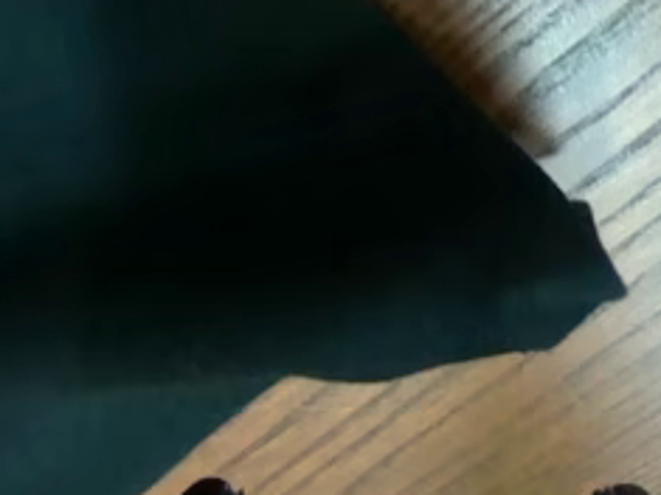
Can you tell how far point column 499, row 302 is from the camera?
6.9 in

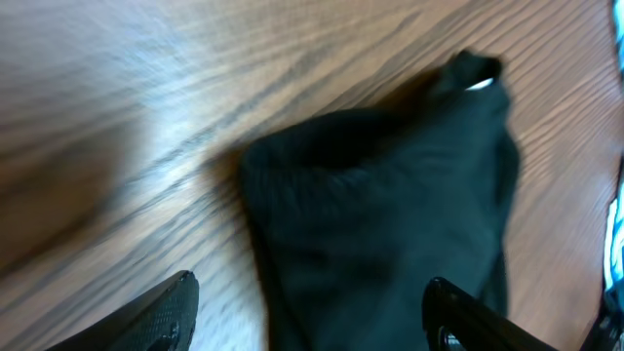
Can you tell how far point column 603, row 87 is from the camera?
14.2 in

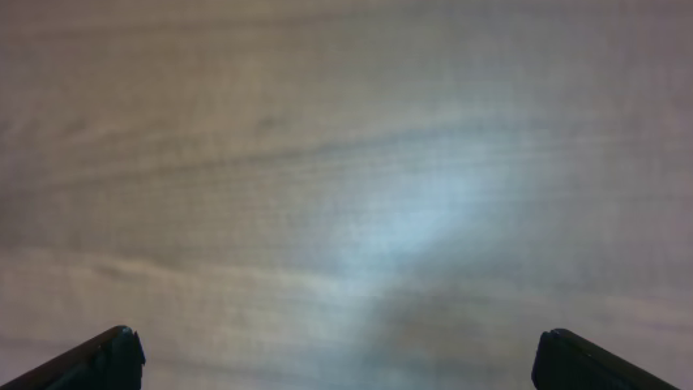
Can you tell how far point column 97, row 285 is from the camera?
13.8 in

